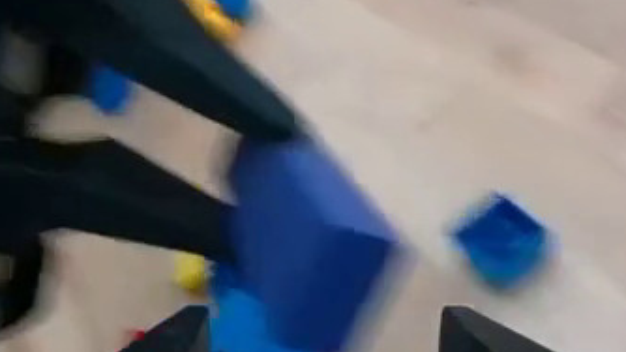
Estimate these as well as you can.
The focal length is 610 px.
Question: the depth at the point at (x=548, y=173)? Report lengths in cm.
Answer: roughly 31.4 centimeters

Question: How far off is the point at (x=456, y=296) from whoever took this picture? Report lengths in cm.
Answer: roughly 29.6 centimeters

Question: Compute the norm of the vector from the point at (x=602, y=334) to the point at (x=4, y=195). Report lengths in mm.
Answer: roughly 238 millimeters

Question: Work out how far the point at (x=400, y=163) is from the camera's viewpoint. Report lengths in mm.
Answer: roughly 356 millimeters

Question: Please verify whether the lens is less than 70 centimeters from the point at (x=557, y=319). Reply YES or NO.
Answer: YES

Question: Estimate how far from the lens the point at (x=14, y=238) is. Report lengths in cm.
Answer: roughly 14.1 centimeters

